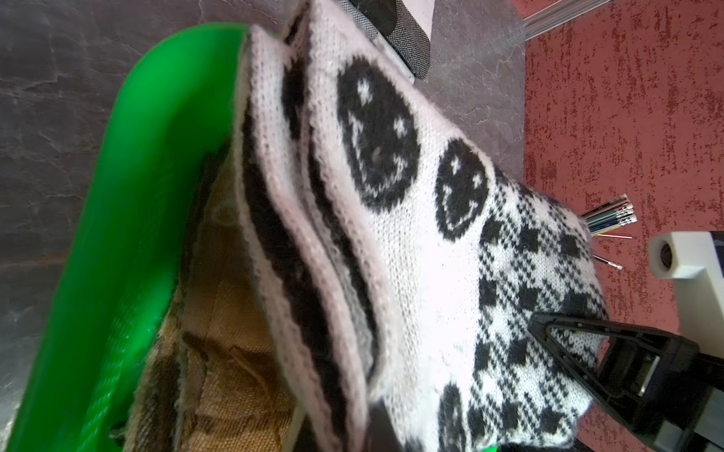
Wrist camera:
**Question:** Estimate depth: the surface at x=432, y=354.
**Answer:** approximately 6.0 in

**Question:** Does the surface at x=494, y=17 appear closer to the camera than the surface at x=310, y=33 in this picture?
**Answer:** no

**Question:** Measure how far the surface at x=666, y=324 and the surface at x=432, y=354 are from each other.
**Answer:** approximately 24.9 in

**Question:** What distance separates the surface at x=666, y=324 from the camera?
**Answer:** approximately 20.8 in

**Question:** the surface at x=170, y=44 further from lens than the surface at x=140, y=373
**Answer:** no

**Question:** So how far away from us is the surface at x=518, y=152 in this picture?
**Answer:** approximately 24.8 in

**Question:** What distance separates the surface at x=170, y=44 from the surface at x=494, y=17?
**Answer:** approximately 25.3 in

